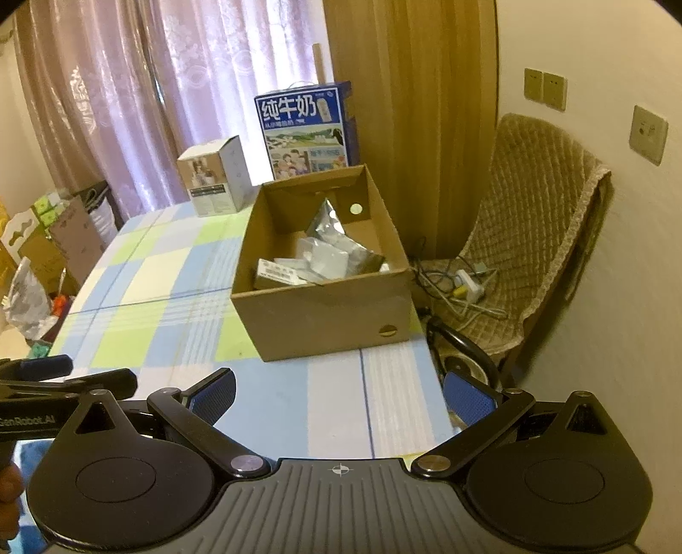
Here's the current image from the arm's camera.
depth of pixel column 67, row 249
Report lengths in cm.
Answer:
approximately 104.2cm
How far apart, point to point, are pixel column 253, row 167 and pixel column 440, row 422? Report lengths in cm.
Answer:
approximately 165.3cm
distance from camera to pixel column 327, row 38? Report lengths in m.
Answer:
approximately 0.632m
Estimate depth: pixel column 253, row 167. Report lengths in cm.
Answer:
approximately 162.5cm
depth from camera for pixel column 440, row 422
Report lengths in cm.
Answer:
approximately 34.6cm
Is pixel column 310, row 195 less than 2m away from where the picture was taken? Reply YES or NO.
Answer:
YES
